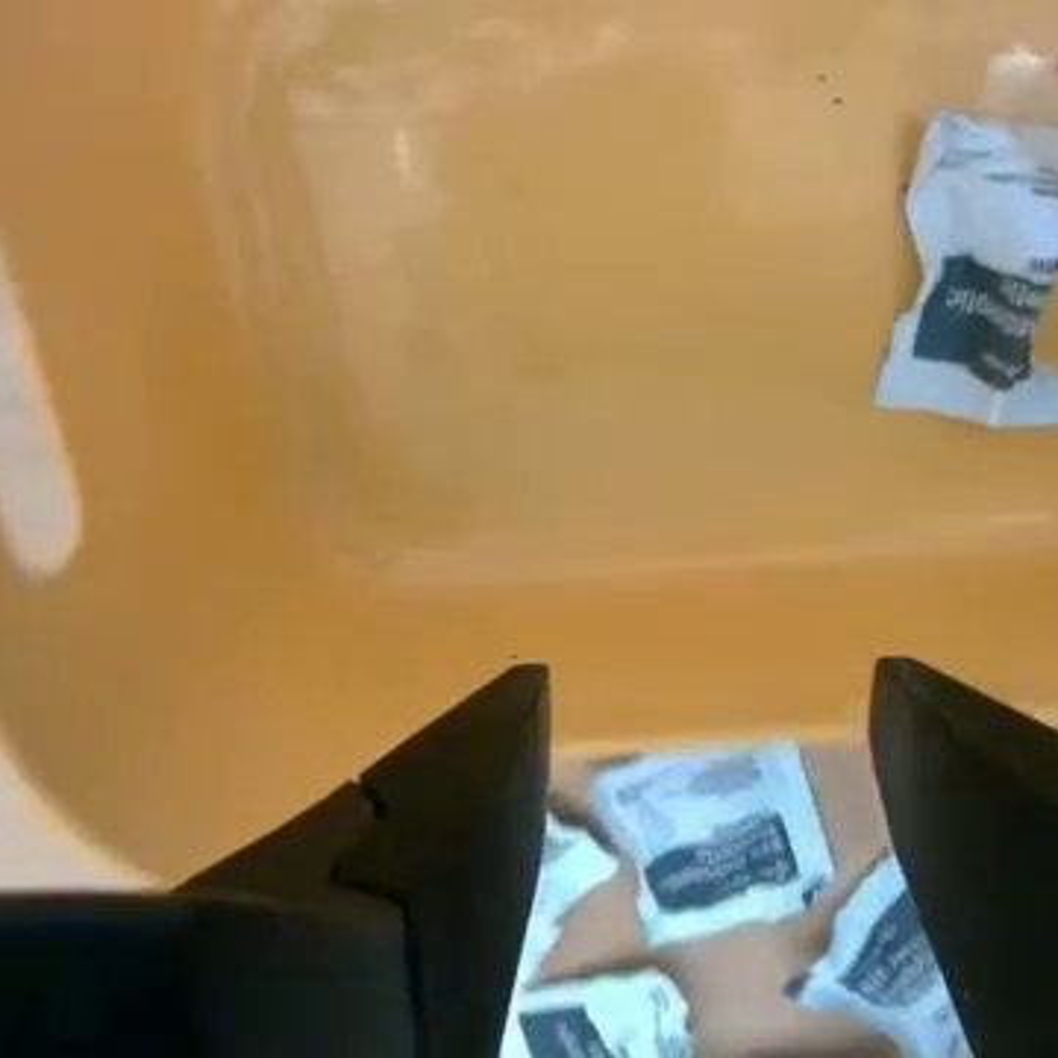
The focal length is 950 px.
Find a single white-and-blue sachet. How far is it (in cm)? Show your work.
Position in the image: (997, 263)
Edge pixels: (994, 428), (1048, 124)
Apparent size = √((1048 − 994)² + (428 − 124)²) = 309 px
True size ≈ 5.3 cm
Depth = focal length × true size / apparent size = 950 × 5.3 / 309 = 16.3 cm
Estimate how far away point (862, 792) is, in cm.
21.7
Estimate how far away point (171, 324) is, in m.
0.16
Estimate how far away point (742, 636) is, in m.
0.18
